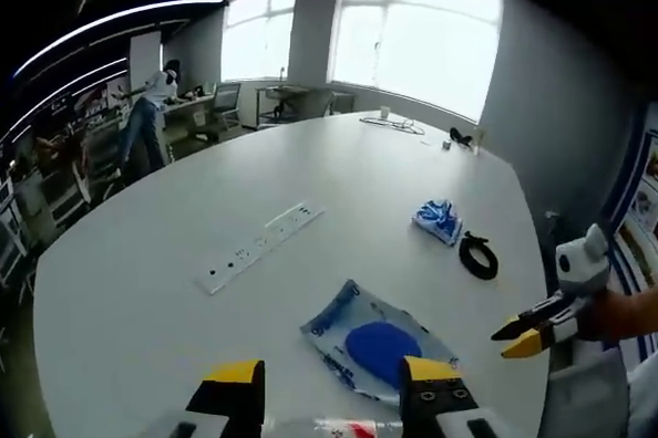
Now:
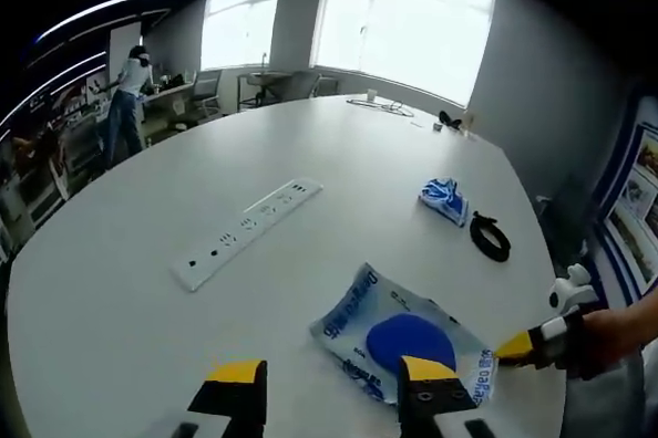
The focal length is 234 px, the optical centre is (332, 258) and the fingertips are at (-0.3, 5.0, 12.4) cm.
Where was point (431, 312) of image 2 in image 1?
[405, 322]
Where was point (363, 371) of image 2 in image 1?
[340, 364]
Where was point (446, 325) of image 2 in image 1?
[418, 334]
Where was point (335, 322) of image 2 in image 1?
[321, 324]
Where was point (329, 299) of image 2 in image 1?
[319, 306]
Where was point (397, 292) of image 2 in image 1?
[376, 304]
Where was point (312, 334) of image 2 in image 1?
[303, 332]
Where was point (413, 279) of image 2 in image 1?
[396, 293]
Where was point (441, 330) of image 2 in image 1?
[412, 337]
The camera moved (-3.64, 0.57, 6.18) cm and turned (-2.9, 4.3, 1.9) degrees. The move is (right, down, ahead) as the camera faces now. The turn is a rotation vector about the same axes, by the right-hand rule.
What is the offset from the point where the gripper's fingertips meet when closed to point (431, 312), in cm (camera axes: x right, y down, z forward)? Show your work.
In image 1: (405, 322)
Lens distortion: too large to triangulate
Estimated depth: about 25.7 cm
Right of the camera: about 11.8 cm
Down from the camera: about 6.5 cm
Offset = (right, down, depth) - fingertips = (11.8, 6.5, 25.7) - (-0.3, 5.0, 12.4) = (12.1, 1.5, 13.3) cm
Between the fingers? no
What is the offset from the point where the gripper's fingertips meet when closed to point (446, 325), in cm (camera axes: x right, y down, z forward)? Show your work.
In image 1: (418, 334)
Lens distortion: too large to triangulate
Estimated depth: about 24.8 cm
Right of the camera: about 13.7 cm
Down from the camera: about 8.1 cm
Offset = (right, down, depth) - fingertips = (13.7, 8.1, 24.8) - (-0.3, 5.0, 12.4) = (14.0, 3.1, 12.4) cm
Between the fingers? no
